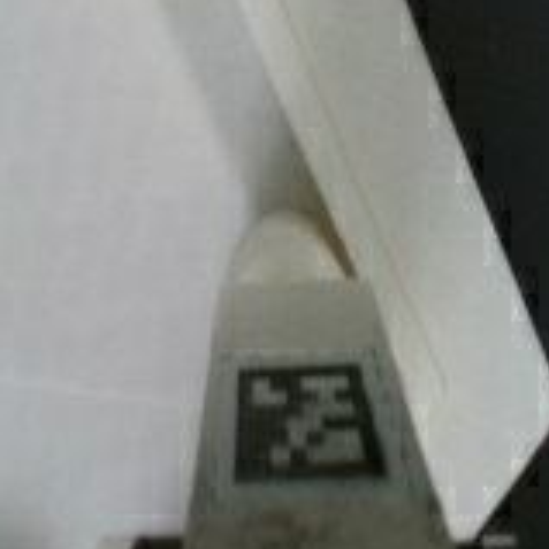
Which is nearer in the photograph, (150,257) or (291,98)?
(291,98)

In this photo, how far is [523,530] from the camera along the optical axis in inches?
6.27

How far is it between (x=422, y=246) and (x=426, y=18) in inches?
1.60

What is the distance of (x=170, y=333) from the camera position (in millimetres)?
144

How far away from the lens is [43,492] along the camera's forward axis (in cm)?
14.7

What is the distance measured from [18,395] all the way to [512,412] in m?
0.12

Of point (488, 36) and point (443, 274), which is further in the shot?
point (488, 36)

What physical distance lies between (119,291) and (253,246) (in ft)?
0.12

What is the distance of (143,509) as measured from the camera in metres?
0.15

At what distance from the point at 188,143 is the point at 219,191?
0.034 ft

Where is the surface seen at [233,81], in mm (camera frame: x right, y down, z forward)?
(-10, -28, 138)

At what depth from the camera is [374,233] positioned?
0.12 meters

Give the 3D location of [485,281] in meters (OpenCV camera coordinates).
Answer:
(0.047, 0.001, 0.122)

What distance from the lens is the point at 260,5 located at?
0.11m

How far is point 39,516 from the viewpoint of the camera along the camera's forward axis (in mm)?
148

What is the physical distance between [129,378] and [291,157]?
0.05 meters

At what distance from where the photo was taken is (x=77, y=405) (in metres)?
0.14

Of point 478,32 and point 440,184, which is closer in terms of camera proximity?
point 440,184

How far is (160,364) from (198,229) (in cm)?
2.3

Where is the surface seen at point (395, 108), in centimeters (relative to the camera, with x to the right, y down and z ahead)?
(2.6, -2.0, 11.7)

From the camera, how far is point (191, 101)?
5.44 inches
